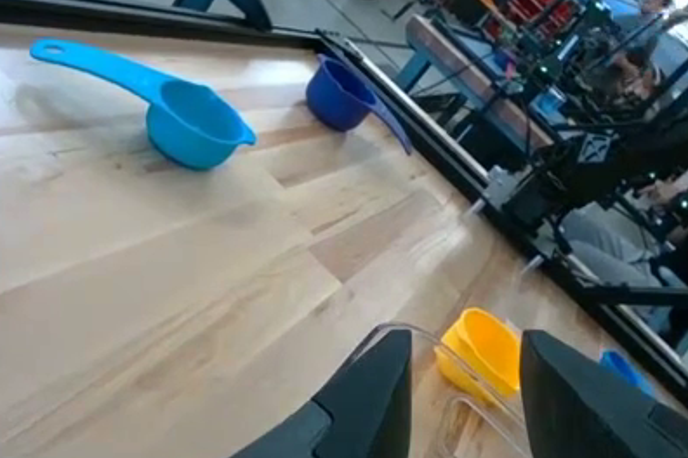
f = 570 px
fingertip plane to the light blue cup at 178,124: 272 millimetres.
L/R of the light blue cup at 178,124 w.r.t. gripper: Left.
